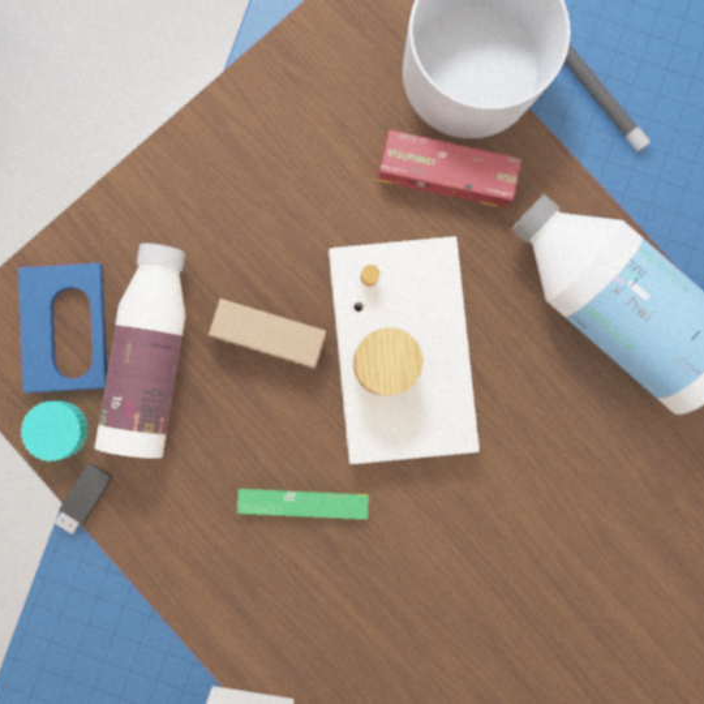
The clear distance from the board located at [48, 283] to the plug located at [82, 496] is 5 cm.
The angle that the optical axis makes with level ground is 86 degrees.
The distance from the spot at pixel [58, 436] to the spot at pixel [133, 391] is 7 cm.
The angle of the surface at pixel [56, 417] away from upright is 90 degrees.
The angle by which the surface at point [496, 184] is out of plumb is 90 degrees.
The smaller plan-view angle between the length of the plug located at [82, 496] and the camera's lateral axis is 58 degrees.
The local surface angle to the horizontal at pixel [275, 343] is 0 degrees.
